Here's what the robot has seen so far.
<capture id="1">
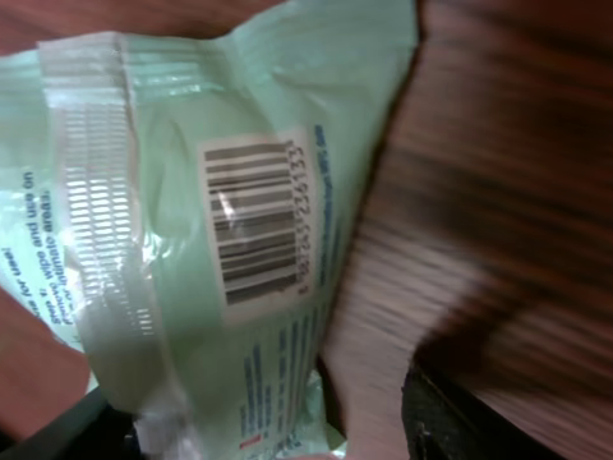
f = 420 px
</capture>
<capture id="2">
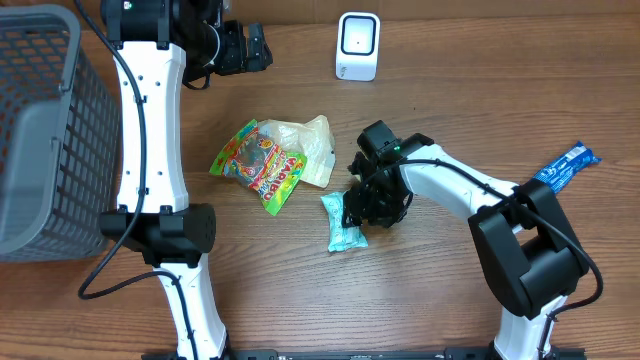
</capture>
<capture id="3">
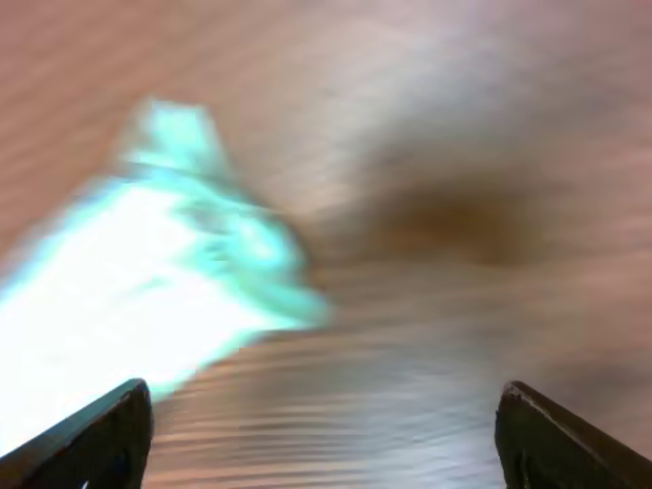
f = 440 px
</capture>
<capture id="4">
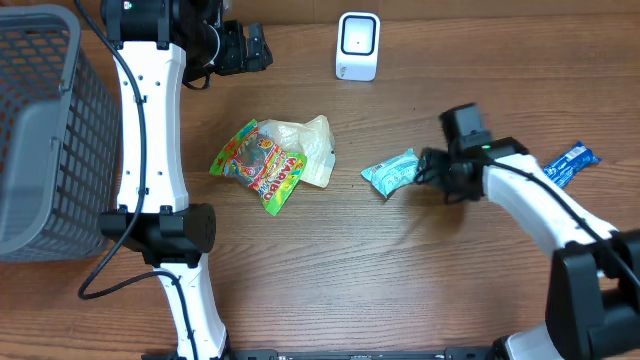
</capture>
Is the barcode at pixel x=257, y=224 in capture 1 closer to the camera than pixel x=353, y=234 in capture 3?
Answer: yep
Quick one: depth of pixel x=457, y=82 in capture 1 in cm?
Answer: 7 cm
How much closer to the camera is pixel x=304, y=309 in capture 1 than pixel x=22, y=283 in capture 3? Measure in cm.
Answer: 10 cm
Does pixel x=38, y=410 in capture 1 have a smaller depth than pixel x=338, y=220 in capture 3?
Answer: nope
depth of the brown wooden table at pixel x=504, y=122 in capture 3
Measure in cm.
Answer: 13 cm
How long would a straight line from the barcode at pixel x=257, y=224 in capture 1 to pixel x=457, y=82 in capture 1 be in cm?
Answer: 4 cm
